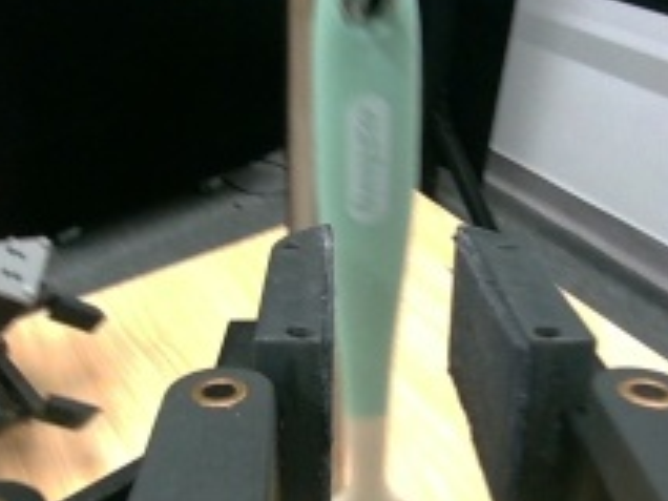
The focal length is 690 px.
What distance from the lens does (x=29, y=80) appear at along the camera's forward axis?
4.545 ft

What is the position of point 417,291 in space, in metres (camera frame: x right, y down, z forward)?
(0.080, 0.039, 0.654)

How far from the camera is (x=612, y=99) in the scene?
162.9 centimetres

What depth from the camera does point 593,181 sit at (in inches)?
69.30

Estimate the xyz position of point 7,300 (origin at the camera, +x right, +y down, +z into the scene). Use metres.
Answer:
(-0.215, 0.033, 0.452)

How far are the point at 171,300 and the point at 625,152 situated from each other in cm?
135.1

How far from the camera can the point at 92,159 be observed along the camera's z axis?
156.3cm

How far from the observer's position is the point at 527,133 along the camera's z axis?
1.89 meters

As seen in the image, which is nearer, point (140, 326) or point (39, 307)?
point (39, 307)

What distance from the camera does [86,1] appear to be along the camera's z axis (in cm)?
137.3

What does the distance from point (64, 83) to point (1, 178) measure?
0.24 meters

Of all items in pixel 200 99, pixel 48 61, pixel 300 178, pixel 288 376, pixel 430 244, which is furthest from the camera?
pixel 200 99

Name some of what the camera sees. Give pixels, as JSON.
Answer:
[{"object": "green handle", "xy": [373, 146]}]

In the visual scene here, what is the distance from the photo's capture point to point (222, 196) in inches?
76.79

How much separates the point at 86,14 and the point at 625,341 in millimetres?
1229

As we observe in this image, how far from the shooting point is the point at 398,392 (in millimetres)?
550

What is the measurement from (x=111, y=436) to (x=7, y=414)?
90 millimetres

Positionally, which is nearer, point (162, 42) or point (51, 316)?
point (51, 316)
